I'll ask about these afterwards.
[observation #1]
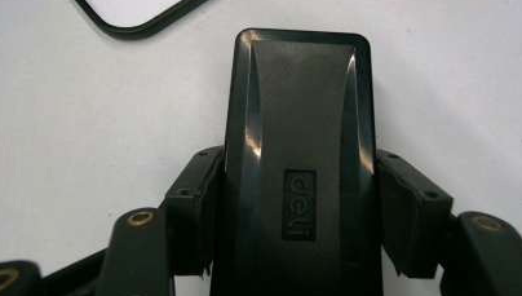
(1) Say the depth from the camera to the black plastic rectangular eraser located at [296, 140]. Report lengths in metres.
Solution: 0.079
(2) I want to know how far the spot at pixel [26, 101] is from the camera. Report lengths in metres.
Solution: 0.123
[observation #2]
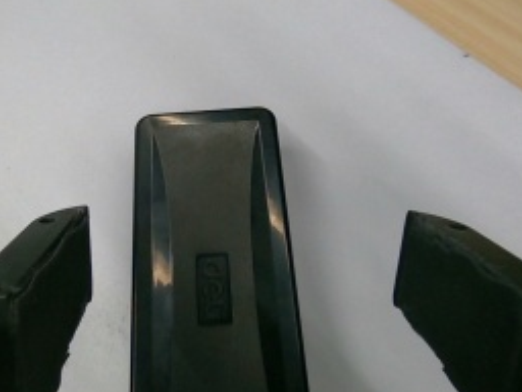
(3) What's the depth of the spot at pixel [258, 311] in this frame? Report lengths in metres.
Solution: 0.128
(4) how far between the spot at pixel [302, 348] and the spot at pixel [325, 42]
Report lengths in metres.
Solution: 0.137
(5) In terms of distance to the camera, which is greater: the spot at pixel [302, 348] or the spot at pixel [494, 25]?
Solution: spot at pixel [494, 25]
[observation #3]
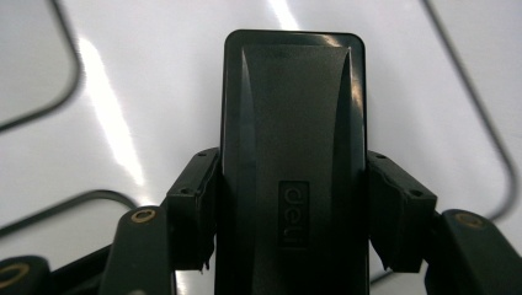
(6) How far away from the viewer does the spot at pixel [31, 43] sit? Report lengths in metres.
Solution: 0.116
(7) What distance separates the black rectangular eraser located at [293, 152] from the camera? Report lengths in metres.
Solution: 0.077
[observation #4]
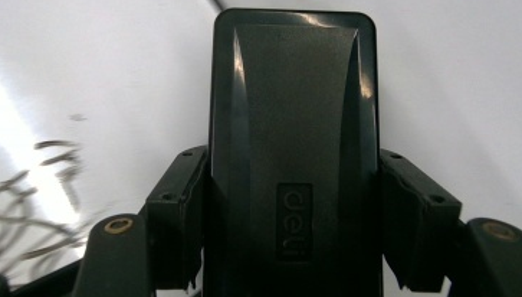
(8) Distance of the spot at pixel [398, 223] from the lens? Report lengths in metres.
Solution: 0.072
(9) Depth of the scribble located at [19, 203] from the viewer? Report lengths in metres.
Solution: 0.103
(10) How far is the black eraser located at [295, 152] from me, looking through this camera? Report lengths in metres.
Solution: 0.078
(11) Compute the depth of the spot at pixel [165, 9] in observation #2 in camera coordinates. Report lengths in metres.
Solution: 0.210
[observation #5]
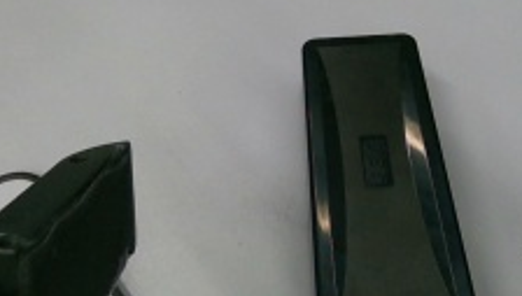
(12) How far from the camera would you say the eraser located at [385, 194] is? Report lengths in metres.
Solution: 0.174
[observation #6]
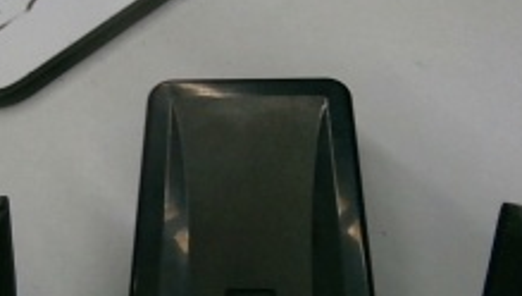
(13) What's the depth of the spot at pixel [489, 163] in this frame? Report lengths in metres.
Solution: 0.153
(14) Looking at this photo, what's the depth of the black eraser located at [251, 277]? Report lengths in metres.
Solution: 0.103
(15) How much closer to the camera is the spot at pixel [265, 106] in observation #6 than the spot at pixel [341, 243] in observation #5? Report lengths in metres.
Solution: 0.044
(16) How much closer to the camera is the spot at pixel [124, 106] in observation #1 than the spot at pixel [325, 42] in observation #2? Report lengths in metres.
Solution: 0.083
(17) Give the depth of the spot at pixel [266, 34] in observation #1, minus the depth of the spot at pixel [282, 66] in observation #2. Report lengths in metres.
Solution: -0.111
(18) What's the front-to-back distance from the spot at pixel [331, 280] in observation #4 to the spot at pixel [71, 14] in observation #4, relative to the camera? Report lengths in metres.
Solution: 0.037
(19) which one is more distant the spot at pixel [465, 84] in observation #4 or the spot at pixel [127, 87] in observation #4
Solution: spot at pixel [465, 84] in observation #4
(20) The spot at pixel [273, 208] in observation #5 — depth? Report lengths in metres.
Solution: 0.206
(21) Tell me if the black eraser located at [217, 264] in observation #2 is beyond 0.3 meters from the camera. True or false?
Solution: false
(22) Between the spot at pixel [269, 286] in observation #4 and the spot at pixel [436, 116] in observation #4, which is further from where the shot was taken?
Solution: spot at pixel [436, 116] in observation #4
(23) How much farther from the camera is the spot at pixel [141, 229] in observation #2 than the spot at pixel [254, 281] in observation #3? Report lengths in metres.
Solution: 0.062
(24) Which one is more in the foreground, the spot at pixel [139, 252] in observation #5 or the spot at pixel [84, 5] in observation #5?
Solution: spot at pixel [139, 252] in observation #5
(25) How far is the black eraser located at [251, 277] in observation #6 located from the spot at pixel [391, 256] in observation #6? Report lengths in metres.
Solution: 0.048
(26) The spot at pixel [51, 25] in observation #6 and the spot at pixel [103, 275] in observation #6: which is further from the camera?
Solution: spot at pixel [51, 25] in observation #6
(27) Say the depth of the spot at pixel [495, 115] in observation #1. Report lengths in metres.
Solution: 0.123
